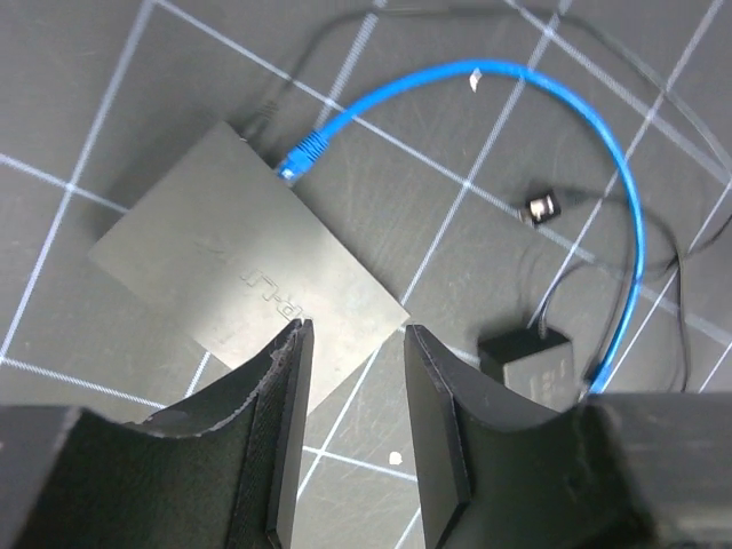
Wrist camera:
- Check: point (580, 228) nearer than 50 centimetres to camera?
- yes
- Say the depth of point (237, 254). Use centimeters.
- 24.8 centimetres
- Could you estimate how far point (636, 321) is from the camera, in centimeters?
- 37.2 centimetres
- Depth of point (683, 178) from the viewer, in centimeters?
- 34.4 centimetres
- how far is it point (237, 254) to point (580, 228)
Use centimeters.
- 24.7 centimetres
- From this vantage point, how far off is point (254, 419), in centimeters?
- 7.4 centimetres
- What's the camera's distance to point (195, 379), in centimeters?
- 28.8 centimetres
